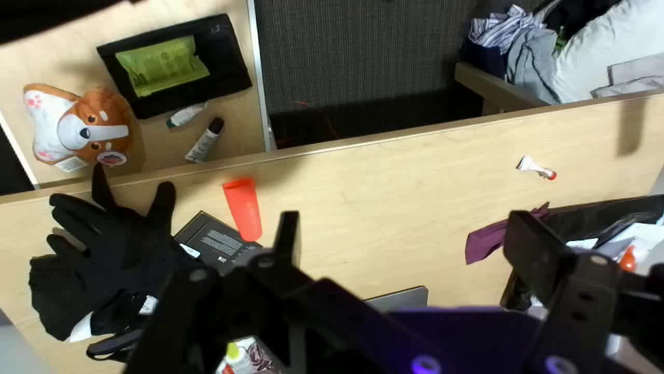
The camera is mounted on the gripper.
The camera depth at the purple cloth seen at <484, 241> is seven hundred seventy-five millimetres.
The z-distance from the camera to the spot at pixel <215, 75> is five hundred twenty-five millimetres.
Along the camera's viewing axis, the spot at pixel <129, 120> is four hundred ninety-eight millimetres out.
Judging by eye, the spot at pixel <580, 329> is eighty-one millimetres from the camera.
The distance from the spot at pixel <580, 329> to the spot at pixel <215, 75> is five hundred twenty-eight millimetres.
From the viewpoint of this photo, the spot at pixel <413, 66> is one thousand three hundred eighty-one millimetres away.
Measured from the camera, the spot at pixel <403, 56> is one thousand three hundred fifty-one millimetres away.
Relative to the camera, the spot at pixel <309, 328> sits at a depth of ninety-one millimetres.
